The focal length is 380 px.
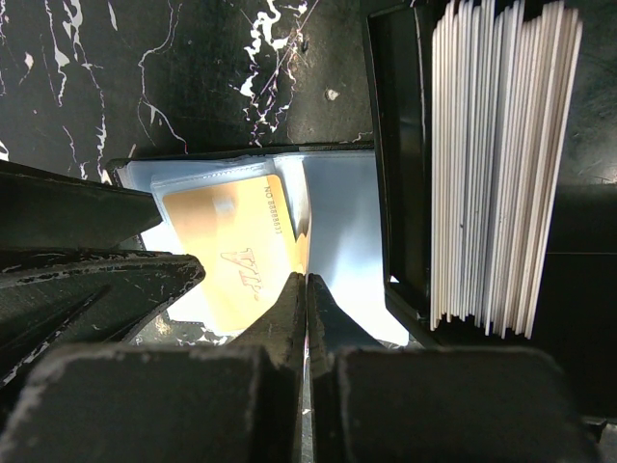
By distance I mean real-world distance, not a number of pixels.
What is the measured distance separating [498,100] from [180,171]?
13.3cm

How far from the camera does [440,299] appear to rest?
4.44 inches

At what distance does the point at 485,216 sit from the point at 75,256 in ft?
0.39

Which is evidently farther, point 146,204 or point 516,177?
point 146,204

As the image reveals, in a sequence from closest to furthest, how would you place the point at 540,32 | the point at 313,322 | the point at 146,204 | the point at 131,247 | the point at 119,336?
the point at 540,32 → the point at 313,322 → the point at 119,336 → the point at 146,204 → the point at 131,247

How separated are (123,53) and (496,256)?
0.569ft

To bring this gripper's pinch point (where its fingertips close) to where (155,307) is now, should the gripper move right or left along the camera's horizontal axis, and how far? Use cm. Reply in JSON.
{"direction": "left", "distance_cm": 5.7}

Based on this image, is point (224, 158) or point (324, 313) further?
point (224, 158)

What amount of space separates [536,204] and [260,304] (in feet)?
0.47

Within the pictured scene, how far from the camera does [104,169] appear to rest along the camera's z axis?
7.99 inches

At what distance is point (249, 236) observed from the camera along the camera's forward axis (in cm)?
17.7

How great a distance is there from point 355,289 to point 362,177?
0.06 meters

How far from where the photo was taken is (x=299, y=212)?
17.1cm

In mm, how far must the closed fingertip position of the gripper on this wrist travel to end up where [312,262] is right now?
35

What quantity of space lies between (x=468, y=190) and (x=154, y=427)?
0.09 metres

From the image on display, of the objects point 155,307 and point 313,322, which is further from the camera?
point 155,307

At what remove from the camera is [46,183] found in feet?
0.46

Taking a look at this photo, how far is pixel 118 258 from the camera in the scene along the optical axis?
122 millimetres

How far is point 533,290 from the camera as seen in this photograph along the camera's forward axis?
0.333 feet

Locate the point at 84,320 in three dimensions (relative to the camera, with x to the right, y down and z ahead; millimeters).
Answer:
(-75, 28, 123)

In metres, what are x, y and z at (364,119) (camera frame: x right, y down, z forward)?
(0.021, -0.046, 0.150)

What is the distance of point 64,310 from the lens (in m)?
0.12

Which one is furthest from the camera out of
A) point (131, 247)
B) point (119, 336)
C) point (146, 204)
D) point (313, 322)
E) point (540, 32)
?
point (131, 247)

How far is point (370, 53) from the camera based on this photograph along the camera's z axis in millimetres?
108

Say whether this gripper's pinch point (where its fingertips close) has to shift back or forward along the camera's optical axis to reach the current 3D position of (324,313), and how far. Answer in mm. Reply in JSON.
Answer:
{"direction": "back", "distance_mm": 49}

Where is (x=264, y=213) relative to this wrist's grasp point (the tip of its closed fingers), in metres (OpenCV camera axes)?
(-0.020, -0.029, 0.021)

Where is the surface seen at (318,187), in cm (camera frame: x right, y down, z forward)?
(0.3, -2.1, 16.5)
